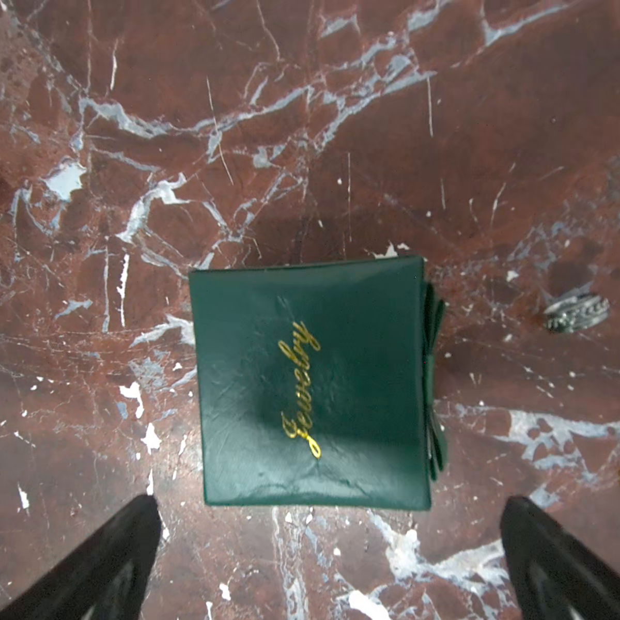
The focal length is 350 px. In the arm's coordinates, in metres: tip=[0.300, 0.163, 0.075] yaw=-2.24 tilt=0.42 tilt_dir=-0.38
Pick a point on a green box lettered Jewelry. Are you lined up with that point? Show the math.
Green box lettered Jewelry: pixel (309, 381)
Where the gripper would land: (337, 462)
Error right in the image ≈ -0.010 m
Error up in the image ≈ 0.027 m
Image right, in the arm's axes = (cos(yaw), sin(yaw)) = (cos(-2.24), sin(-2.24)) = (-0.620, -0.784)
Image up, in the arm's axes = (-sin(yaw), cos(yaw)) = (0.784, -0.620)
Move = error right * image right + error up * image up = -0.010 * (-0.620, -0.784) + 0.027 * (0.784, -0.620) = (0.027, -0.009) m
New position = tip + move = (0.300, 0.163) + (0.027, -0.009) = (0.327, 0.154) m
Length of the move = sqrt(0.027^2 + (-0.009)^2) = 0.028 m
Lined up (within 0.02 m)? 0.028 >= 0.02, so no
